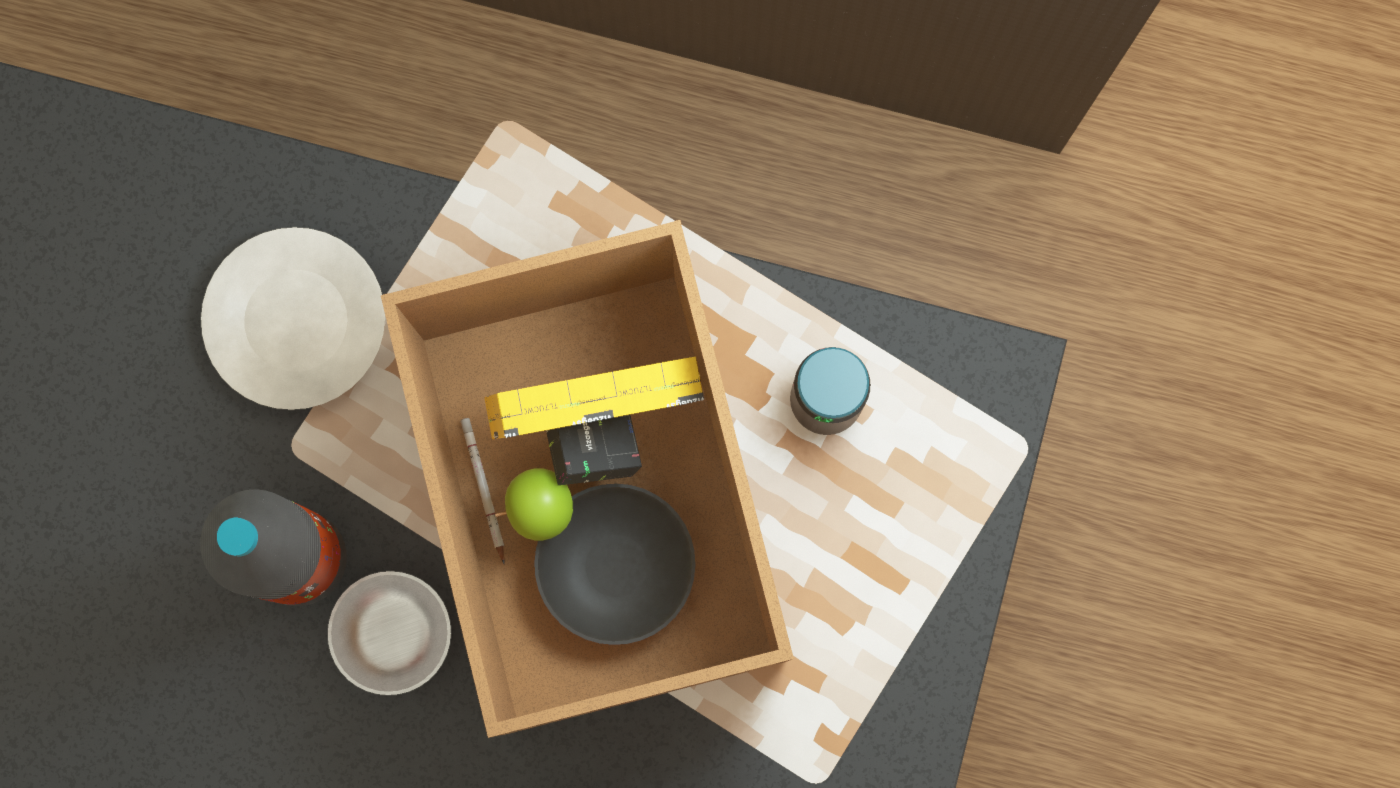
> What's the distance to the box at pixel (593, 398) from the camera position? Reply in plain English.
I'd say 211cm.
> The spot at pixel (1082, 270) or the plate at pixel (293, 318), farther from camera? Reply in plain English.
The spot at pixel (1082, 270) is farther.
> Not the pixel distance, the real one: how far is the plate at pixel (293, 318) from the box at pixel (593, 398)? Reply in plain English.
Somewhere around 36cm.
